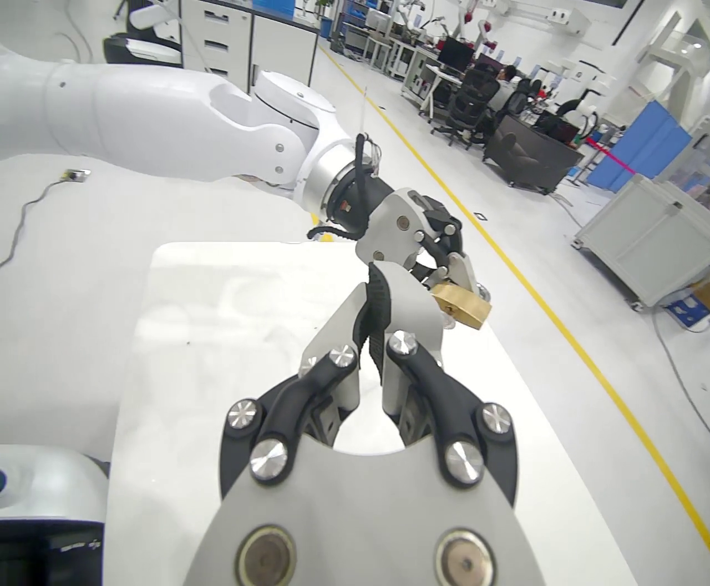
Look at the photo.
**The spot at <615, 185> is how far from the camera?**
Close to 508.4 cm.

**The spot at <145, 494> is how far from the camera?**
Close to 24.5 cm.

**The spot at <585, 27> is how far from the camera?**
Close to 487.5 cm.

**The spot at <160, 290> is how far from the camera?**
Close to 39.6 cm.

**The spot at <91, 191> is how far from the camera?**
Close to 133.8 cm.

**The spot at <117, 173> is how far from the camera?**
Close to 149.1 cm.

